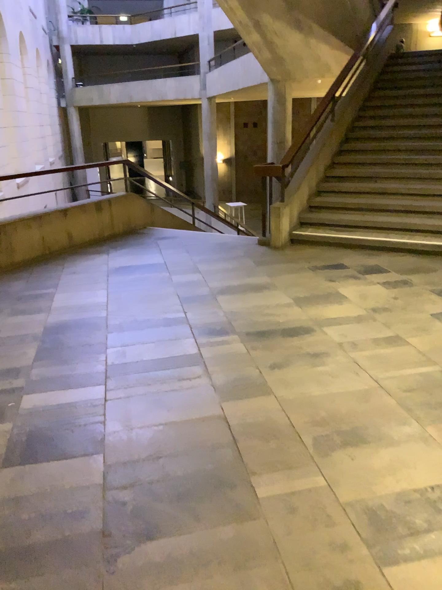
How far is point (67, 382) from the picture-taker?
285 cm

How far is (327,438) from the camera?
7.55ft

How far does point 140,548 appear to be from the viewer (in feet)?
5.69

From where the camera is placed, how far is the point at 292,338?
3334mm

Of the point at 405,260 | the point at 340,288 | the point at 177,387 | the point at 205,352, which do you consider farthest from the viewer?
the point at 405,260

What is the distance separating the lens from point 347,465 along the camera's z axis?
6.95ft

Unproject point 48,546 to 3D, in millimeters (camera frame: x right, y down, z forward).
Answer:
(-614, 921, 1747)

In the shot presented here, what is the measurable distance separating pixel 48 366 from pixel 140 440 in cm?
102

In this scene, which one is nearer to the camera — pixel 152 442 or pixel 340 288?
pixel 152 442

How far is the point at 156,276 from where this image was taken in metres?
4.73

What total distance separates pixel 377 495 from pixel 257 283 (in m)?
2.64

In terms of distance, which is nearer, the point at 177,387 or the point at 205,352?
the point at 177,387

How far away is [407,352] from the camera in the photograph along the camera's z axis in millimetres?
3080

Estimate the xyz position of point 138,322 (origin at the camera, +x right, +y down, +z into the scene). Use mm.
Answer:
(-616, 257, 3672)

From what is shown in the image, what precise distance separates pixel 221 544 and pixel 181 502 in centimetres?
26

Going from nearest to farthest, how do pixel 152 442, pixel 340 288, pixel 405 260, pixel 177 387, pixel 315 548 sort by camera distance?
pixel 315 548
pixel 152 442
pixel 177 387
pixel 340 288
pixel 405 260

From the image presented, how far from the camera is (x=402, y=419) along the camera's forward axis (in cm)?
242

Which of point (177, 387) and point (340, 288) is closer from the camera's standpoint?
point (177, 387)

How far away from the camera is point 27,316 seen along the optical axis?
12.7ft

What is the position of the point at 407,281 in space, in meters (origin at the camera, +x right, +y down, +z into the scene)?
(1.67, -0.07, 4.35)

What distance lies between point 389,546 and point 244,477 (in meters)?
0.62

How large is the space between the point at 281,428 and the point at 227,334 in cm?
114

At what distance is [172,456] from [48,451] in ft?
1.91
